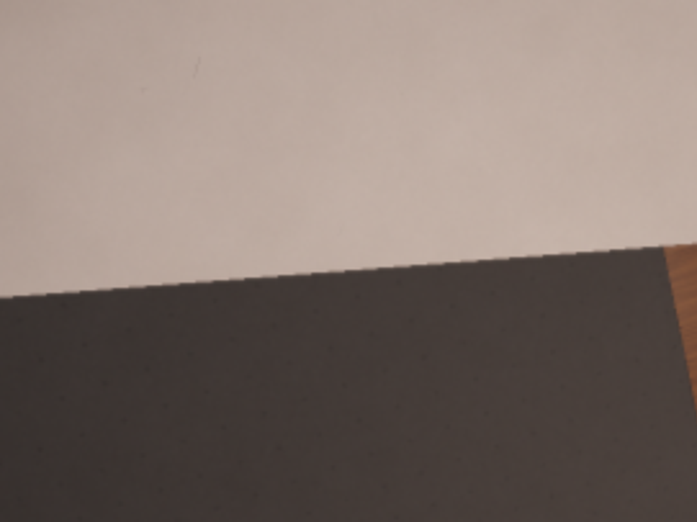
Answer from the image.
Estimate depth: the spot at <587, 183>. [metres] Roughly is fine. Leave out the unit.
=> 0.36
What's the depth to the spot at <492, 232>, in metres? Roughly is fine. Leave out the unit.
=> 0.36
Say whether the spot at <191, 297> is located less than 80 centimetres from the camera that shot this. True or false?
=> True.
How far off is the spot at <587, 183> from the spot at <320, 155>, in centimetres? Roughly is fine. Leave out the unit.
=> 13
